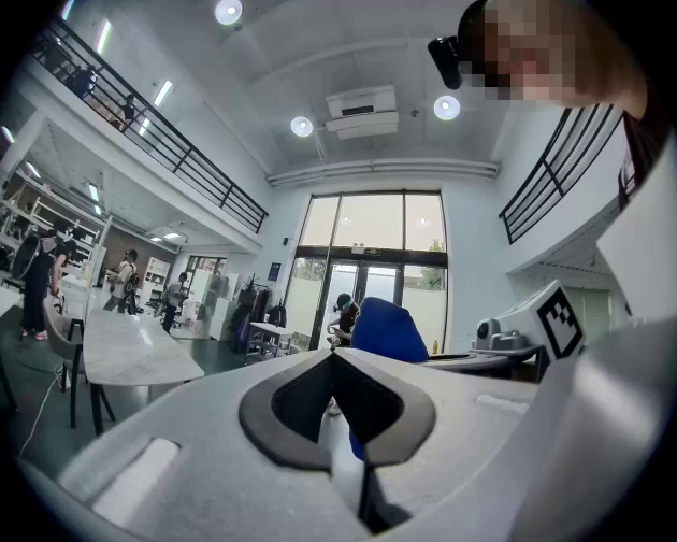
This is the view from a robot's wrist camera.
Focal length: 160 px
Q1. In the actual world, pixel column 426, row 210 is how far from pixel column 440, row 351? No need to be exact.
A1. 3.2 metres.

Q2. Looking at this photo, what's the depth of pixel column 403, row 240? No need to be exact.
A2. 3.5 metres.

Q3. Is pixel column 279, row 159 more distant from the camera than 9 metres? Return a boolean.
A3. False

Q4. For my depth test, please say which of pixel column 315, row 168 and pixel column 440, row 351 is the farther object.
A4. Pixel column 315, row 168.

Q5. Work out how far pixel column 271, row 138 is from the camera's viewpoint. No need to be exact.
A5. 3.9 metres.

